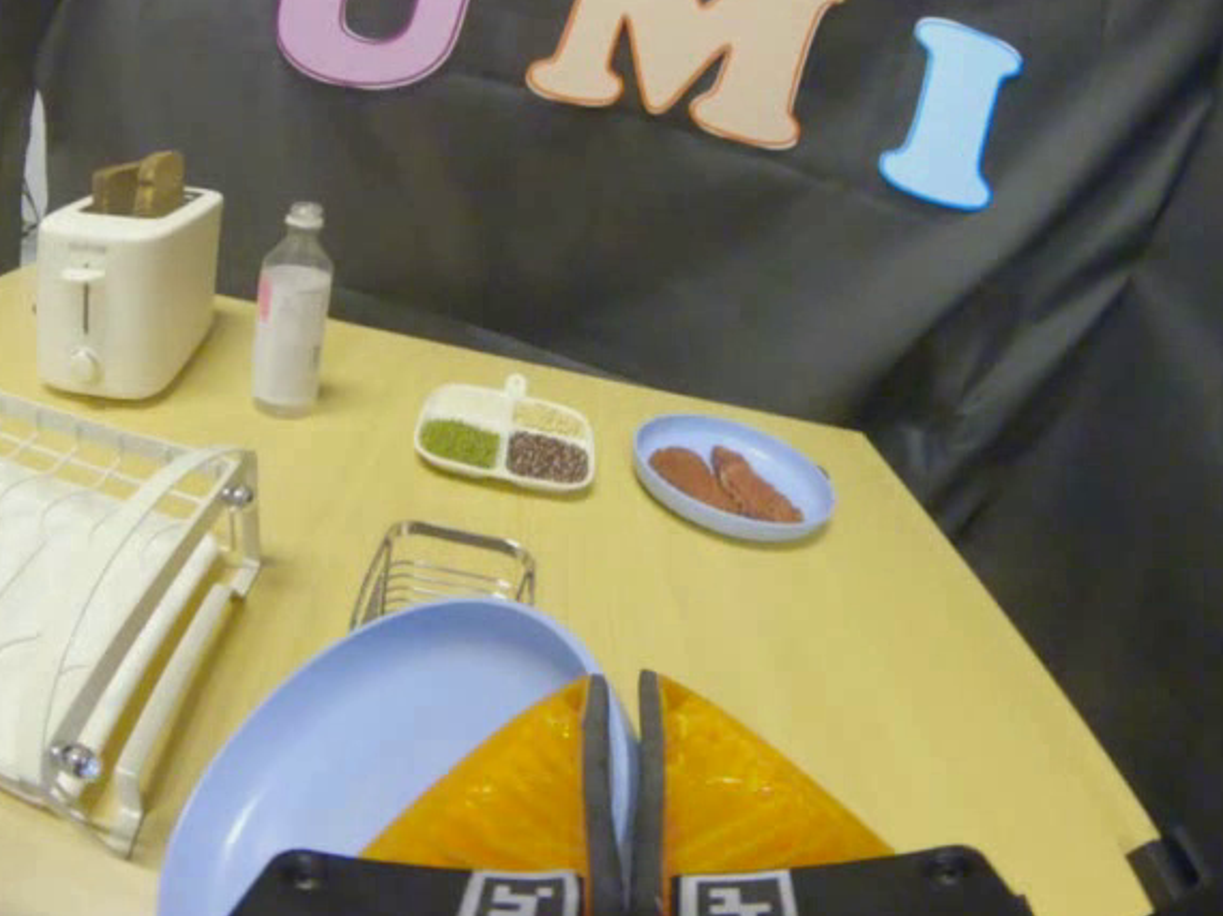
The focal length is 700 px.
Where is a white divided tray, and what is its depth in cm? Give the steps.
Location: (505, 438)
Endpoints: (419, 410), (595, 448)
Size in pixels = √((595 − 419)² + (448 − 410)²) = 180 px
Real size ≈ 16.7 cm
Depth = focal length × real size ÷ size in pixels = 700 × 16.7 ÷ 180 = 64.9 cm
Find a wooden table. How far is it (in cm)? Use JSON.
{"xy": [878, 640], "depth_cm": 49.6}
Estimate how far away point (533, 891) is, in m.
0.062
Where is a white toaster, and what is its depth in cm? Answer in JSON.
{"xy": [123, 290], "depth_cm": 43.9}
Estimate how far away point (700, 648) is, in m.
0.447
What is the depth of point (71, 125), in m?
0.700
